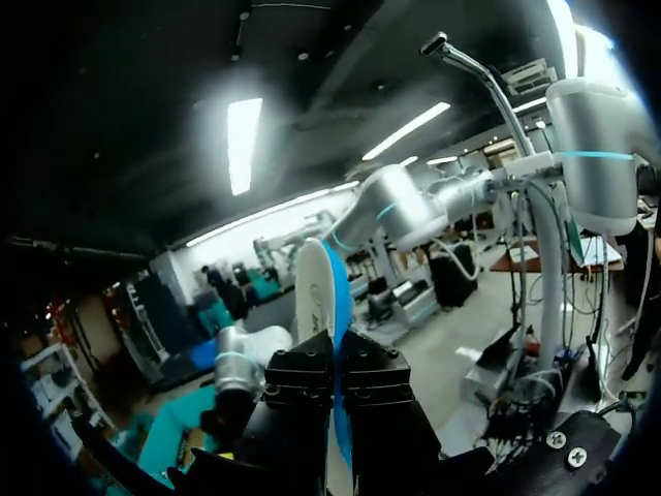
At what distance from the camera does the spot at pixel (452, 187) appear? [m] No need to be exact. 0.48m
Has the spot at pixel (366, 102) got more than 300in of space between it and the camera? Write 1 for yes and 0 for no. 0
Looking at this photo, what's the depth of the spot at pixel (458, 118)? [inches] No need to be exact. 175in
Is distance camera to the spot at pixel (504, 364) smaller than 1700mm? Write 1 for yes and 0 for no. 1
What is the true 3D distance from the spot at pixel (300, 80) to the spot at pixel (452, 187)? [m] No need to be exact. 2.73m
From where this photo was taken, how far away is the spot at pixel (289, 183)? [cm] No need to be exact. 549cm
